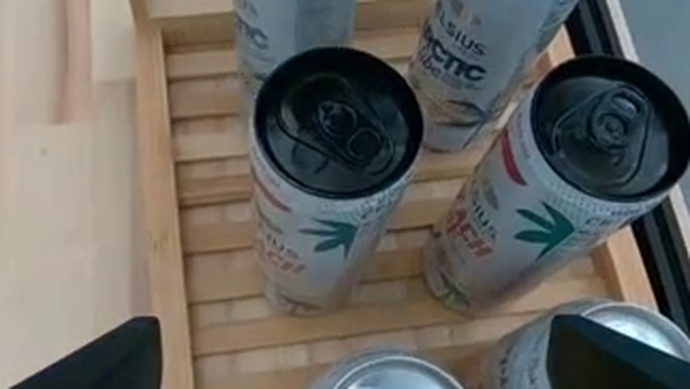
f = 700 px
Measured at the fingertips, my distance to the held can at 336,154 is 120 mm.
